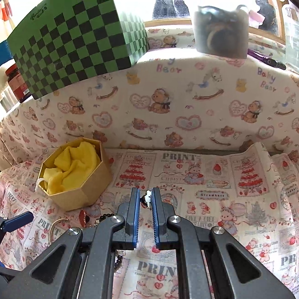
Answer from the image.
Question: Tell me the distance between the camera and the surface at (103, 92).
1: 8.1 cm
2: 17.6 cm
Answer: 2

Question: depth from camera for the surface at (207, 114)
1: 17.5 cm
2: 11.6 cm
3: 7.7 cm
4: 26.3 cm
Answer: 1

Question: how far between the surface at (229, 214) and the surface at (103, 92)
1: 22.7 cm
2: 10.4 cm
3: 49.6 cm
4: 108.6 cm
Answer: 1

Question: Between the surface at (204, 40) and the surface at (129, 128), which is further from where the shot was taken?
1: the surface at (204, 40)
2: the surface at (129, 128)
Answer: 2

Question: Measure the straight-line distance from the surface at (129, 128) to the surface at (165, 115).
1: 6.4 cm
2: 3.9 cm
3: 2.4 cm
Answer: 1

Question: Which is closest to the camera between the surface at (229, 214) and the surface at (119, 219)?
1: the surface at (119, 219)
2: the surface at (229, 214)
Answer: 1

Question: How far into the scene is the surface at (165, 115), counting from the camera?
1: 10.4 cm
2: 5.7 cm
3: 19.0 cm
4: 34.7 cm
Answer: 3

